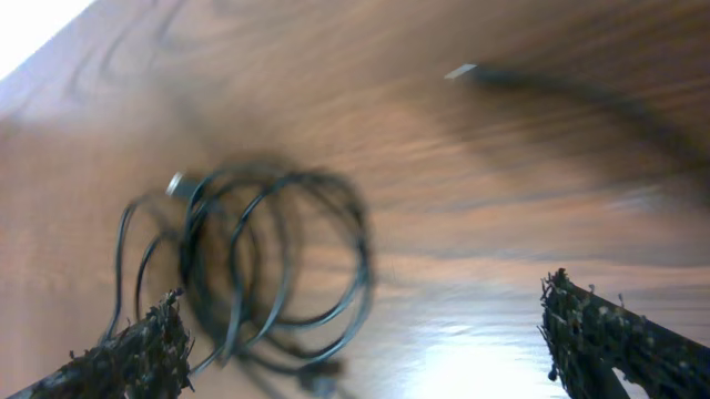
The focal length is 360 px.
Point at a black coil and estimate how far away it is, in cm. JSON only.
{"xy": [235, 178], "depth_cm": 28.7}
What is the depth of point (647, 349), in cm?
6.1
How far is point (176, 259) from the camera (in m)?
0.32
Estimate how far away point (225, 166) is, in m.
0.29
